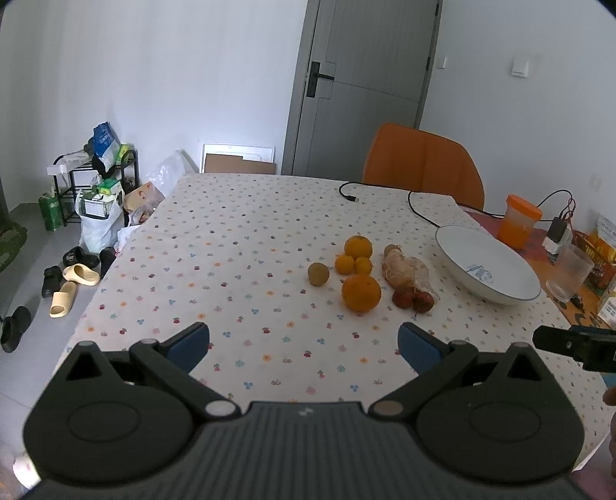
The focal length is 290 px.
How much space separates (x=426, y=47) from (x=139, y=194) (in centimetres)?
212.3

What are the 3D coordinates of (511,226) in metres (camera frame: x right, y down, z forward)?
(0.493, -0.075, 0.558)

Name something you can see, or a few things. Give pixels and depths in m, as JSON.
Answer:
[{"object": "bench", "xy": [230, 239], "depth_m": 0.397}, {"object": "brownish round fruit", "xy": [318, 274], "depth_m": 0.335}]

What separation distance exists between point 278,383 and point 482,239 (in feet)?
1.504

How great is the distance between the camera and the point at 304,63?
1448 mm

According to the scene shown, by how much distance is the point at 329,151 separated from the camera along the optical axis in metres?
1.793

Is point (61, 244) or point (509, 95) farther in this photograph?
point (61, 244)

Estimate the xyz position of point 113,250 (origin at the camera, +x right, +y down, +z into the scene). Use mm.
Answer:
(-1133, -42, 1408)

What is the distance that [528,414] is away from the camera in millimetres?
45

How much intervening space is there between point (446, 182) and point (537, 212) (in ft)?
1.385

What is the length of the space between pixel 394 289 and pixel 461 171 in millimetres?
767

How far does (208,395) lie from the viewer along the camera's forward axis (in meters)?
0.064

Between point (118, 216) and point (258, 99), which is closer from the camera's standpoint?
point (118, 216)

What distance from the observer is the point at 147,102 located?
1420 mm

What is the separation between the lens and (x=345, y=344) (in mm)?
271

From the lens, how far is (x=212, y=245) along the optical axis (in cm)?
37.7

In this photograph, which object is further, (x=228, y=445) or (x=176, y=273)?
(x=176, y=273)

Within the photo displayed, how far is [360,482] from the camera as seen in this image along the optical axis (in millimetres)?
38
